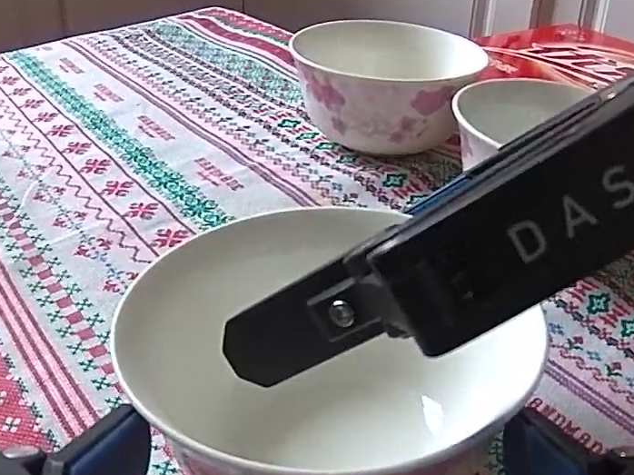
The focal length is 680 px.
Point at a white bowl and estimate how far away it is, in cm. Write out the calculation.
Position in the image: (379, 85)
Opposite edges: (302, 88), (459, 88)
Apparent span = 459 - 302 = 157 px
Actual span ≈ 8.1 cm
Depth = focal length · actual span / apparent span = 680 · 8.1 / 157 = 35.1 cm
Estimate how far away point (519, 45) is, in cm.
59.2
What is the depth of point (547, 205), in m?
0.10
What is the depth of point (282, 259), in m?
0.20
